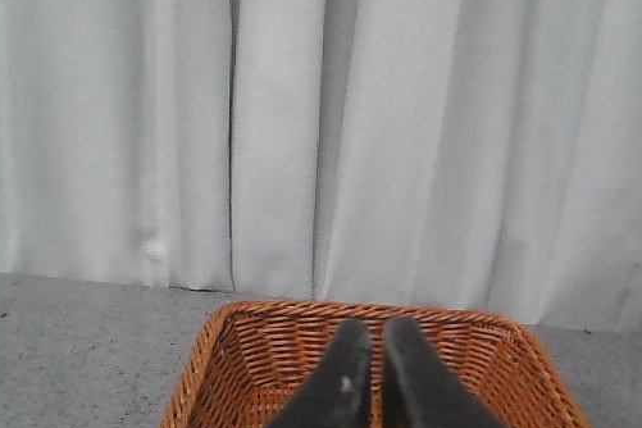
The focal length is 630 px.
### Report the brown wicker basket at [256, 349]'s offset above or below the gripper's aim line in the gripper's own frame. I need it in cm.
down by 19.1 centimetres

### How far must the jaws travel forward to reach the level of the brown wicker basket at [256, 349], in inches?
about 12.4 inches

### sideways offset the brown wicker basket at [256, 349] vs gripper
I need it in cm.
left by 8.5 centimetres

